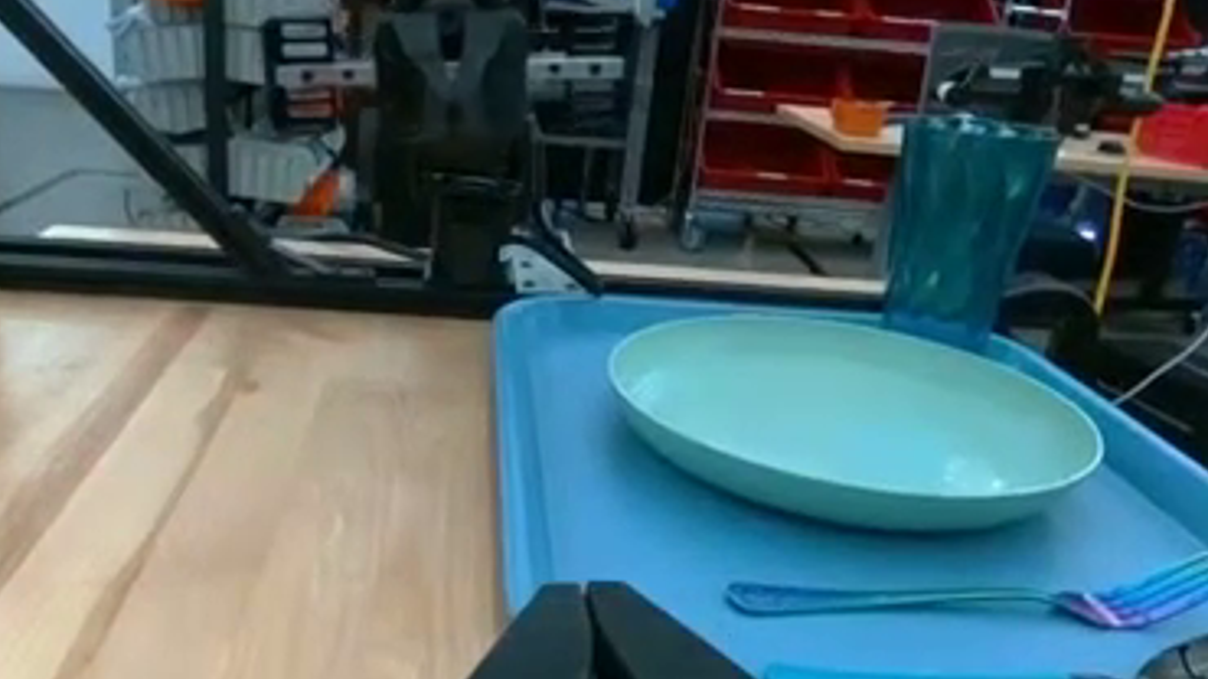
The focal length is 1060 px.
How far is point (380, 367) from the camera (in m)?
0.627
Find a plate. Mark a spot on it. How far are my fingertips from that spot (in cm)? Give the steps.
Where the fingertips would meet: pixel (576, 621), depth: about 10.9 cm
Plate: pixel (853, 406), depth: about 61.0 cm
Ahead = object depth - fingertip depth = 61.0 - 10.9 = 50.1 cm
Right of the fingertips: about 20.9 cm
Down from the fingertips: about -3.9 cm
Straight-line distance = sqrt(ahead^2 + right^2 + down^2) = sqrt(50.1^2 + 20.9^2 + (-3.9)^2) = 54.4 cm
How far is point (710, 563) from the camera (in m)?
0.445
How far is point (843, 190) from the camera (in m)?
3.779
